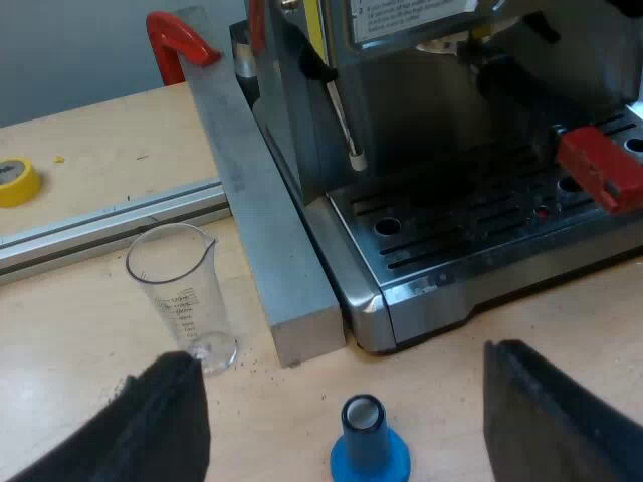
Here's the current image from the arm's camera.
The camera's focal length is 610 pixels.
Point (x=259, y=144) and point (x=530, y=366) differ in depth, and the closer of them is point (x=530, y=366).
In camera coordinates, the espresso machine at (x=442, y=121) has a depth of 49.2 cm.
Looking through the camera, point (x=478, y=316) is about 46.6 cm away.
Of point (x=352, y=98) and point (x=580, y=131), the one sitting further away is point (x=352, y=98).
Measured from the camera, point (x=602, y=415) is 8.7 cm away.
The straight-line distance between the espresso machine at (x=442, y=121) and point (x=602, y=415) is 42.9 cm.
